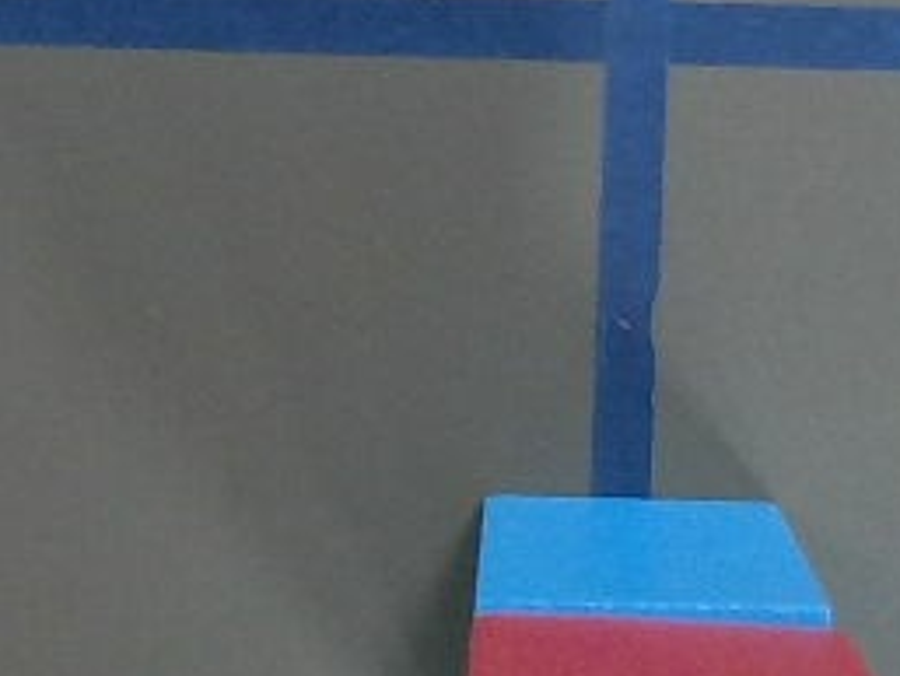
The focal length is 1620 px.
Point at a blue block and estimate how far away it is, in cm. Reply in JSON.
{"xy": [677, 558], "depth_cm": 24.0}
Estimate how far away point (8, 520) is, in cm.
27.0
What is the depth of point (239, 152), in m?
0.263
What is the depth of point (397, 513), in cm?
27.0
